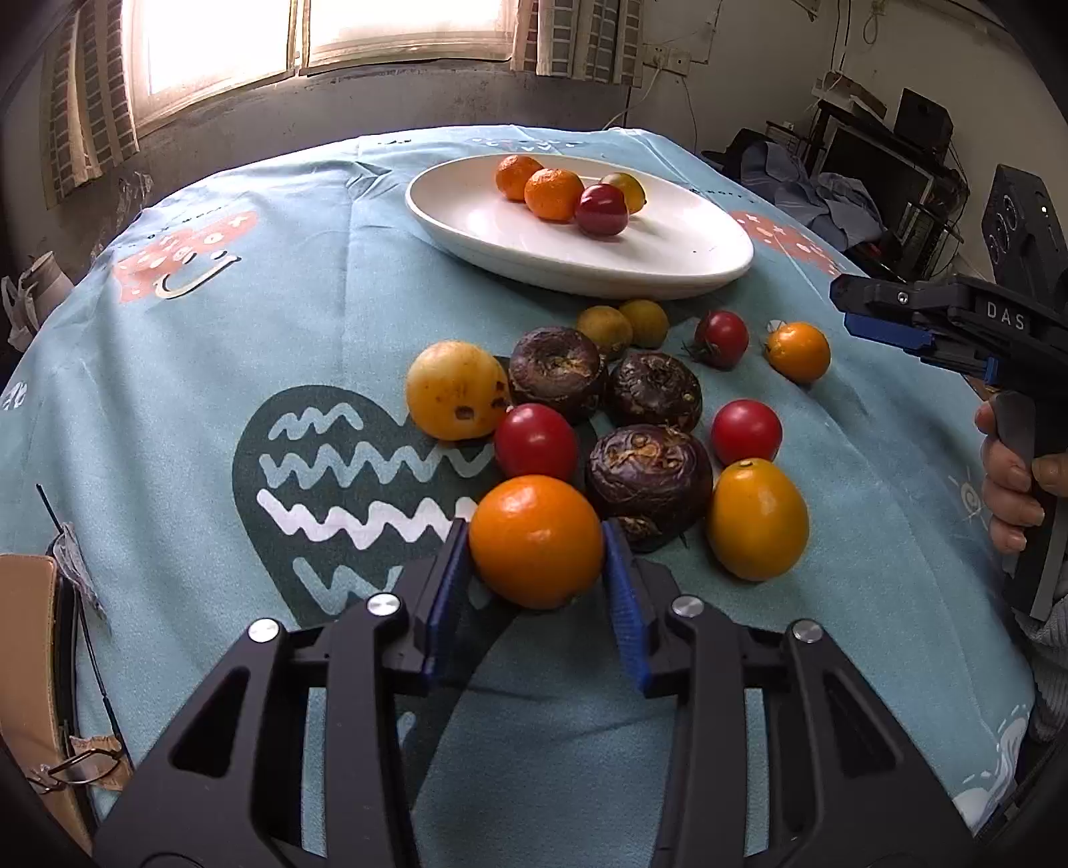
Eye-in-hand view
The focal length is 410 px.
Looking at a see-through print of this image from the printed side, is the orange located at (535, 531) to the left or right of the red fruit located at (747, 429)?
[A] right [B] left
[B] left
Scanning this photo from top to bottom, which do you reach first, the orange located at (535, 531) or the yellow fruit located at (454, 387)?
[A] the yellow fruit [B] the orange
[A] the yellow fruit
If someone at the camera is told to take the rightmost of the two, which do they pick, the red fruit located at (747, 429) or the yellow fruit located at (454, 387)?
[A] the red fruit [B] the yellow fruit
[A] the red fruit
